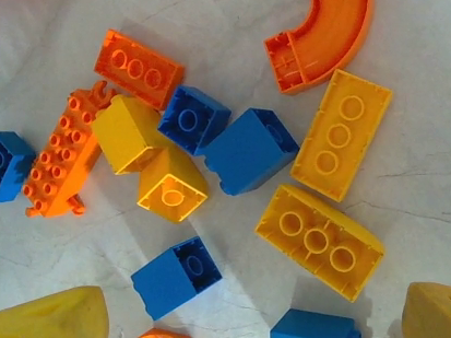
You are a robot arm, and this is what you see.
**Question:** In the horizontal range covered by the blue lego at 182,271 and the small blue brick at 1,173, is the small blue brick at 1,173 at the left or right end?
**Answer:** left

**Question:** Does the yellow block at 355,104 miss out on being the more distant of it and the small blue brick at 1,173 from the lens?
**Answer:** yes

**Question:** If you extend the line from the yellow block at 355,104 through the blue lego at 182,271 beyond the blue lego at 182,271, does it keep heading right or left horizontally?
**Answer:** left

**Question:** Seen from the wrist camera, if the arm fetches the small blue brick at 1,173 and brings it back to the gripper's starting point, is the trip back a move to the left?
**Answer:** no

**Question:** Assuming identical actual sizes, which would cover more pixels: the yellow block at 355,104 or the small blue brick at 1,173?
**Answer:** the yellow block

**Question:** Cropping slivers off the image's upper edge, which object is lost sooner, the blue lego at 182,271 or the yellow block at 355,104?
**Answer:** the yellow block

